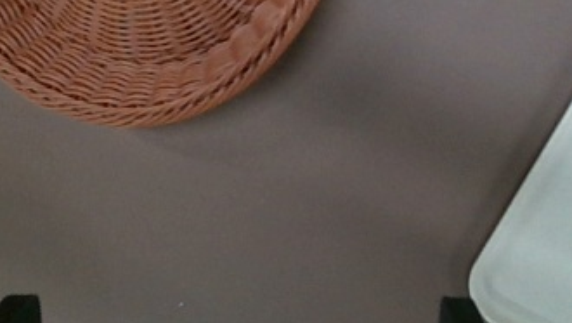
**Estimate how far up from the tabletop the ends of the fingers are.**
roughly 306 millimetres

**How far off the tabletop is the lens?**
roughly 449 millimetres

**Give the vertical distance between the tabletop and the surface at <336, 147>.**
roughly 0 millimetres

